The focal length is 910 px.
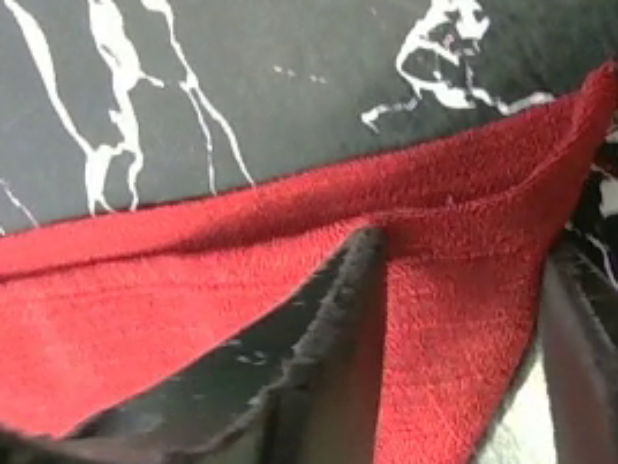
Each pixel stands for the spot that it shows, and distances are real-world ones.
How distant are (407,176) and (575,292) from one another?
0.169 ft

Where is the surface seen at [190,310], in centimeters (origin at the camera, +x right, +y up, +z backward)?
(-2.6, -1.7, -21.4)

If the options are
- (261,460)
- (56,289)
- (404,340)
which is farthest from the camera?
(56,289)

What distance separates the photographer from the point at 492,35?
0.142 metres

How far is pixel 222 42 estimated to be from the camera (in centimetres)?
18.3

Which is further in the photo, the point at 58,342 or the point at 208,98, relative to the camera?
the point at 58,342

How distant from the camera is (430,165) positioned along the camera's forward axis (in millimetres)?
157

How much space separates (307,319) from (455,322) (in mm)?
59

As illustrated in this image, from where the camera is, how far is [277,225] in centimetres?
18.7

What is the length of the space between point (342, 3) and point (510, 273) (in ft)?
0.184

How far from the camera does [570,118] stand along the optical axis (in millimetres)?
135

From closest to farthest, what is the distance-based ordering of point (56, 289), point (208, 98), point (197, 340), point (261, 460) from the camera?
point (261, 460) < point (208, 98) < point (197, 340) < point (56, 289)

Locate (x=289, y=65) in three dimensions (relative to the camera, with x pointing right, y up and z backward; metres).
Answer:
(-0.004, 0.032, -0.173)

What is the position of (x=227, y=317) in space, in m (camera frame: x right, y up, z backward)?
(-0.017, -0.018, -0.204)

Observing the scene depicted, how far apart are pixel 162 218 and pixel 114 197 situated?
19mm

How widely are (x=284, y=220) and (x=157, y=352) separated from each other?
0.062 meters

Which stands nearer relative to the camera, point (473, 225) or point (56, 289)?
point (473, 225)

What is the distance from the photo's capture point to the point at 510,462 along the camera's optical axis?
6.70 inches

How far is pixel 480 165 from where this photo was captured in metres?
0.149

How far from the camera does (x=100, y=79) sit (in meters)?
0.212

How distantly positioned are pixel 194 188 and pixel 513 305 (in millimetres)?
80

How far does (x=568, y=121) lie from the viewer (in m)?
0.135

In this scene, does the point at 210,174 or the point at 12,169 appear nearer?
the point at 210,174
